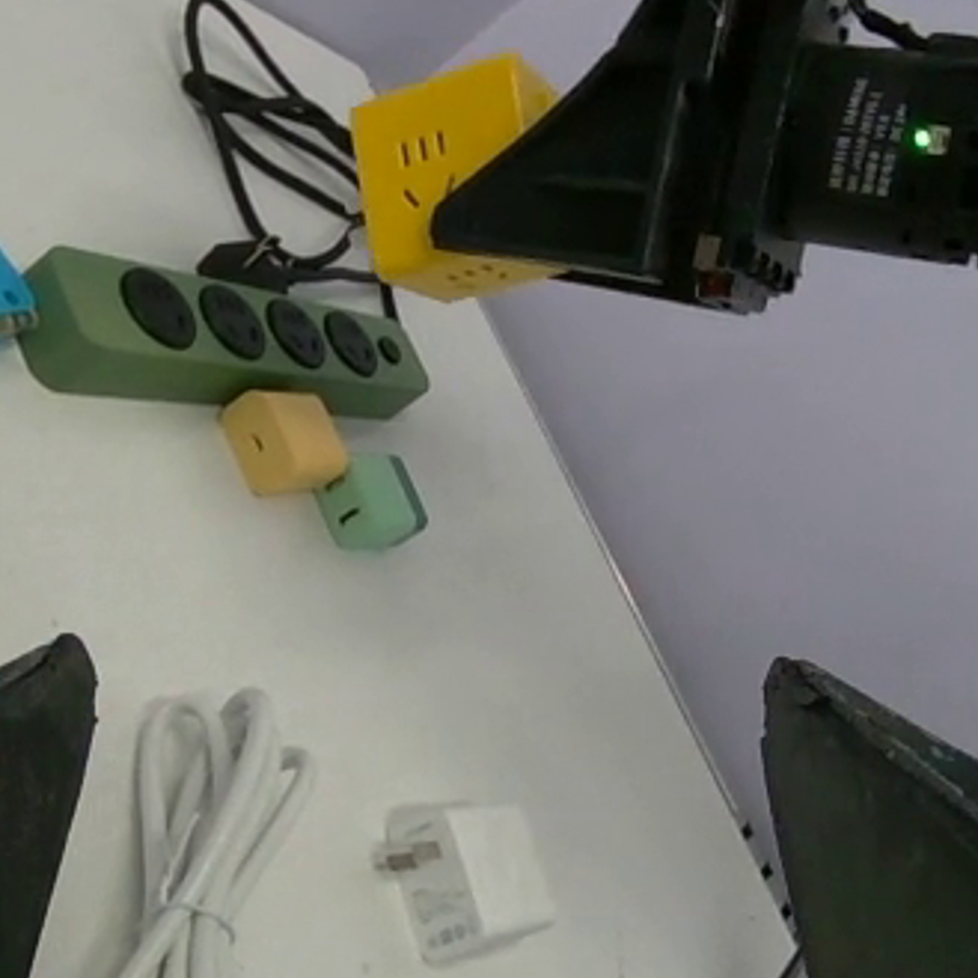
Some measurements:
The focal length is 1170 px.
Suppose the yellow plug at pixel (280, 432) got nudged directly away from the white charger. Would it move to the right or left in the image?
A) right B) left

B

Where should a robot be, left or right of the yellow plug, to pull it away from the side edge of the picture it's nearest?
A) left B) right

B

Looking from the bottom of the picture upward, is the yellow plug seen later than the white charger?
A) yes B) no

A

